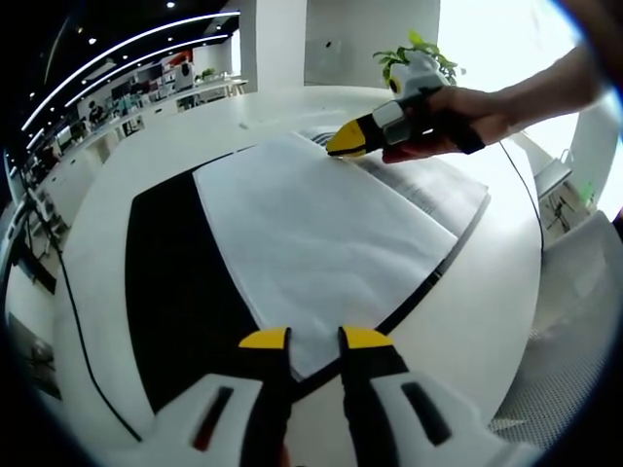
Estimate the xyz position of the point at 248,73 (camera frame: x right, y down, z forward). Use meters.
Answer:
(-0.891, -2.189, 2.060)

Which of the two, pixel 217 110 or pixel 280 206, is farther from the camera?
pixel 217 110

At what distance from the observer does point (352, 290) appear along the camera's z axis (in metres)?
0.14

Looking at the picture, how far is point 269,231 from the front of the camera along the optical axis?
180 millimetres

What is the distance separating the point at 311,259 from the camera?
16.0cm

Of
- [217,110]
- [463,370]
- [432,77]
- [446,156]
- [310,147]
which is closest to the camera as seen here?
[463,370]

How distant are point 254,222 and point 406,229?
14.3cm

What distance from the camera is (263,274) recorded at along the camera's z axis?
0.15 m

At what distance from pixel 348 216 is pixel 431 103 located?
16.6cm

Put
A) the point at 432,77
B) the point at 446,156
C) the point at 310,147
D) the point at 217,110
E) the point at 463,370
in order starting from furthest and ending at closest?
1. the point at 217,110
2. the point at 446,156
3. the point at 310,147
4. the point at 432,77
5. the point at 463,370

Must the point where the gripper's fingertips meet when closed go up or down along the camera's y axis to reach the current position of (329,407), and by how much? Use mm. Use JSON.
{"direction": "down", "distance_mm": 45}

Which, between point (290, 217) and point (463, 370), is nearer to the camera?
point (463, 370)

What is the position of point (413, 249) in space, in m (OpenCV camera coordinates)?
(0.086, 0.014, 0.164)

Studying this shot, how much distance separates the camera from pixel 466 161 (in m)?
0.34

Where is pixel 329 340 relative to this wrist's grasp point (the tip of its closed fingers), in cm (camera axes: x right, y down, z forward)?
(0.6, 0.9, 0.3)

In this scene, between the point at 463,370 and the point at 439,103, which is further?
the point at 439,103

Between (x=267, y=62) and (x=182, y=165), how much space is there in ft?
8.79

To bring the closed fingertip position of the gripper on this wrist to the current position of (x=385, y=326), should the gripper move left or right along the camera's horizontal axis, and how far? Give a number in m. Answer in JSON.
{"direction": "right", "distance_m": 0.046}

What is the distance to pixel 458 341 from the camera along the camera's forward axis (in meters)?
0.11

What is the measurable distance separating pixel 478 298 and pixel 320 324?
0.15 meters

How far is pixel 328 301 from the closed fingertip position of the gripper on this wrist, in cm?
2.5

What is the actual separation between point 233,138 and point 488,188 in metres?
0.47

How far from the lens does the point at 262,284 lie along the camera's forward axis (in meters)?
0.14

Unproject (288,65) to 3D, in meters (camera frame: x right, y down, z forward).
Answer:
(-0.349, -2.306, 2.099)

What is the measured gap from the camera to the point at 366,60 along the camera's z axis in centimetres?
198.1

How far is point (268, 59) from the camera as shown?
1.88 metres

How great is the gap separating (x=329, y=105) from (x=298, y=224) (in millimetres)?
534
